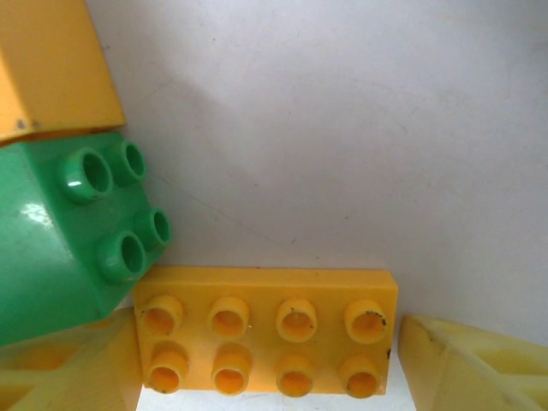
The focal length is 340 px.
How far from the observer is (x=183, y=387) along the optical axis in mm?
89

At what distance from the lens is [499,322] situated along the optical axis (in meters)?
0.089

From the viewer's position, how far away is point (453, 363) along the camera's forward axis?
0.066 metres

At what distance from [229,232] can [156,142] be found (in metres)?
0.028

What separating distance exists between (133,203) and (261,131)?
3.3cm

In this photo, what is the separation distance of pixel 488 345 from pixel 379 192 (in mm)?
40

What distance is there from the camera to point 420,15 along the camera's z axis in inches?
2.74

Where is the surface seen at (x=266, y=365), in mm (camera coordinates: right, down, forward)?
(-1, 41, 85)

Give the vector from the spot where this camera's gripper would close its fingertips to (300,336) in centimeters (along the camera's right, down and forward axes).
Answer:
(0.5, -0.3, -1.5)

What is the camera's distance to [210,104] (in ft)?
0.249

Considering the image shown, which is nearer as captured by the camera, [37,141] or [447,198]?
[37,141]

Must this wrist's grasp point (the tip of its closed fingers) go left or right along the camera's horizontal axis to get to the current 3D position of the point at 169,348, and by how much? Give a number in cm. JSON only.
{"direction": "left", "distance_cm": 2.7}

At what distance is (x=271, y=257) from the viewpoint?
8.6cm

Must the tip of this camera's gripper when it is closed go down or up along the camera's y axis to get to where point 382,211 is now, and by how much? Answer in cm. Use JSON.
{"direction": "up", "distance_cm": 3.2}

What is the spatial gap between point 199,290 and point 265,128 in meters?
0.041

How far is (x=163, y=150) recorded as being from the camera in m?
0.079

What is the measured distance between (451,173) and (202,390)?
0.090 m

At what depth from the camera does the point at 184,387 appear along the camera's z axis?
8.9 centimetres

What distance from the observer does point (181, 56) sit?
0.241 ft

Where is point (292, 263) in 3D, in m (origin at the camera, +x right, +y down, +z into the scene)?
(0.005, 0.015, 0.086)

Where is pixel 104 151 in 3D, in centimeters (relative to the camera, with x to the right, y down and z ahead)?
(-3.4, -1.1, 6.7)

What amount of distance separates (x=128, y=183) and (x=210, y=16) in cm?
4.0

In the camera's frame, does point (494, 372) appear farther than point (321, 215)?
No

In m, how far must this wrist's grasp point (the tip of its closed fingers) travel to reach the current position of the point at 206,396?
0.032
